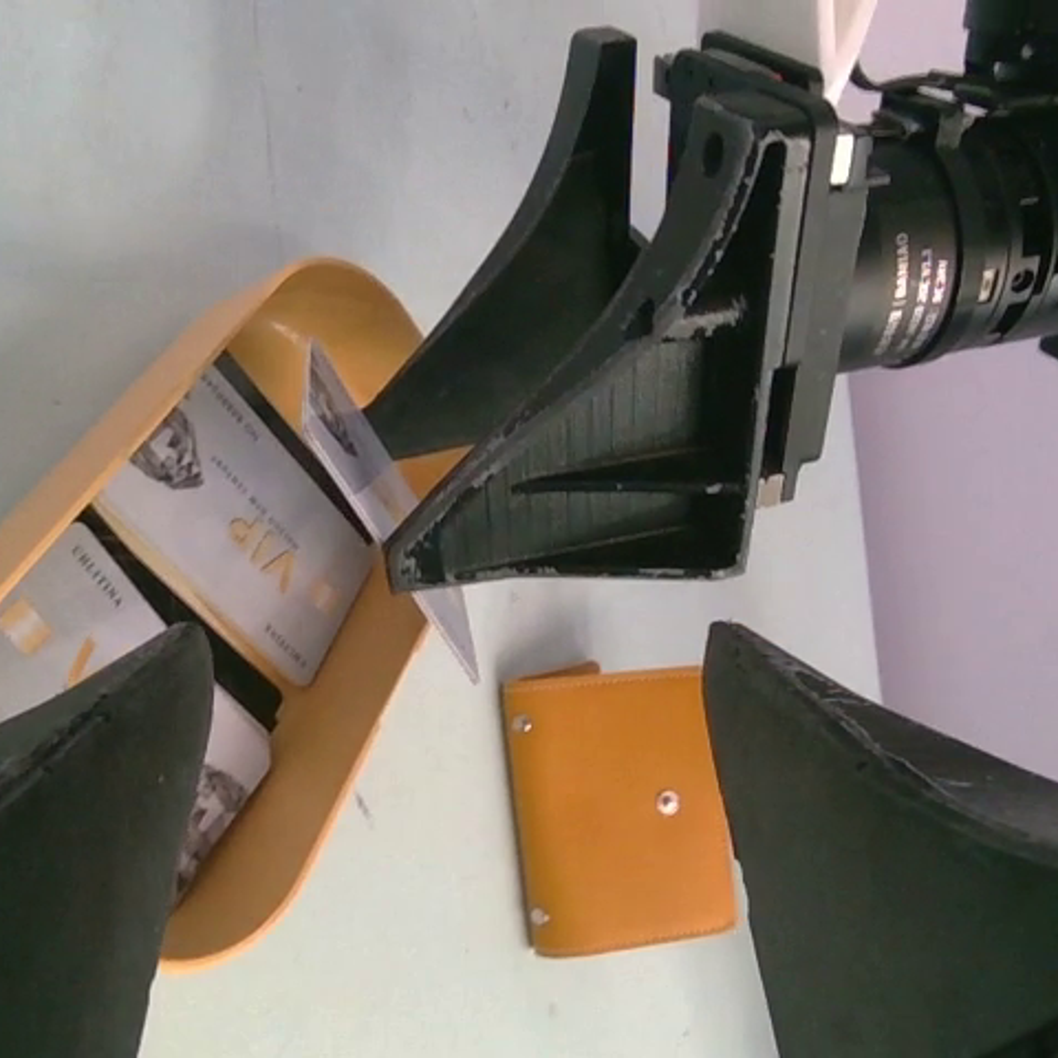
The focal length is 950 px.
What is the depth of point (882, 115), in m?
0.215
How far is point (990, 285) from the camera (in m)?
0.210
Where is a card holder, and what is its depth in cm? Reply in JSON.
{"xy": [627, 849], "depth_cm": 36.3}
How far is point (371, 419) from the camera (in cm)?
25.5
